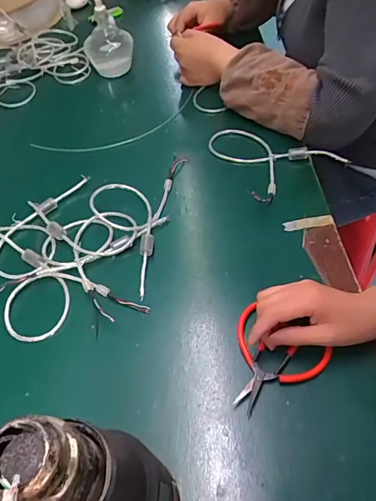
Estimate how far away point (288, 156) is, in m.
0.567
